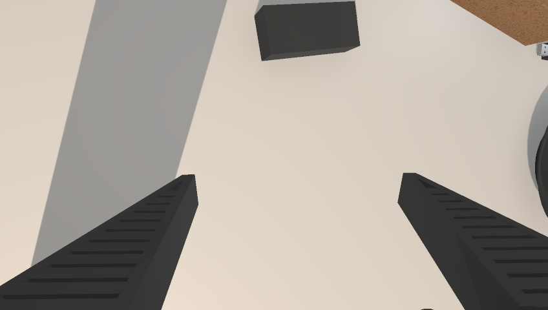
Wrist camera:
| sensor-to-block near (x=306, y=29) distance | 23 cm |
| depth to point (x=296, y=238) | 27 cm |
| camera proximity point (x=495, y=55) vs point (x=11, y=130) | point (x=11, y=130) |
| camera-to-point (x=267, y=11) distance | 22 cm |
| point (x=212, y=186) depth value | 24 cm |
| point (x=273, y=69) depth value | 25 cm |
| range to point (x=183, y=280) | 24 cm |
